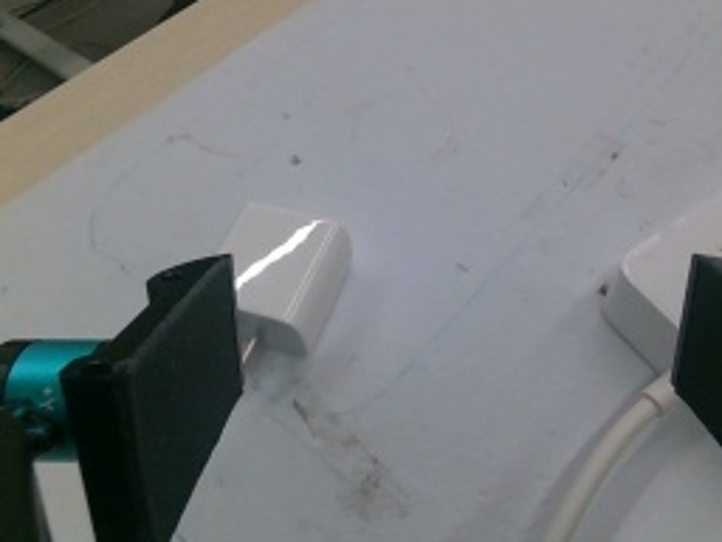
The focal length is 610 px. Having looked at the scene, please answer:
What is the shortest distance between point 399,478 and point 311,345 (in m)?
0.060

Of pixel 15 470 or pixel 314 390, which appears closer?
pixel 15 470

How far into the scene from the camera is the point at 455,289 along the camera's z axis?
0.245m

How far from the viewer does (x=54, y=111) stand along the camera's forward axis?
1.218ft

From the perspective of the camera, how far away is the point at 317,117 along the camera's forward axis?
31.6 centimetres

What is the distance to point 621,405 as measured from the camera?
0.208 meters

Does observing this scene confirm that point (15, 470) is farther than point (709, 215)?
No

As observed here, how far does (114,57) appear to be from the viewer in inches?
15.62

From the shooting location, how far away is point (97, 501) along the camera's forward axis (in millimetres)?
74

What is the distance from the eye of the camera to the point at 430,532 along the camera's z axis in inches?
7.55

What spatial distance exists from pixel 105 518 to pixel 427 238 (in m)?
0.201

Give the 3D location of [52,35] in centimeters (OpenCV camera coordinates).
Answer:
(-82.5, -63.1, 169.7)

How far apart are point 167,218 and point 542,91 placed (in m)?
0.194

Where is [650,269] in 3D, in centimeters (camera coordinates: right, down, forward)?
(10.0, 0.0, 20.4)

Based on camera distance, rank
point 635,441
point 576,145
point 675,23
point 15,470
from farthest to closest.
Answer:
point 675,23 > point 576,145 > point 635,441 > point 15,470

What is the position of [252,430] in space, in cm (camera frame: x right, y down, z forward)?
(-3.8, 5.7, 22.0)

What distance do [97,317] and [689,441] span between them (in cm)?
23.1

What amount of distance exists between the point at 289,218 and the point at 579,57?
0.608 feet

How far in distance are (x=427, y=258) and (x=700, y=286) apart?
161 mm

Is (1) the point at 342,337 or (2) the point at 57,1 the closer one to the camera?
(1) the point at 342,337

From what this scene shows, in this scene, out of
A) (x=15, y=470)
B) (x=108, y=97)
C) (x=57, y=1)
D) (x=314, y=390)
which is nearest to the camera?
(x=15, y=470)

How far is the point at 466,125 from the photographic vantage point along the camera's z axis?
299mm

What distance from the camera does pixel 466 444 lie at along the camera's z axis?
0.679 feet
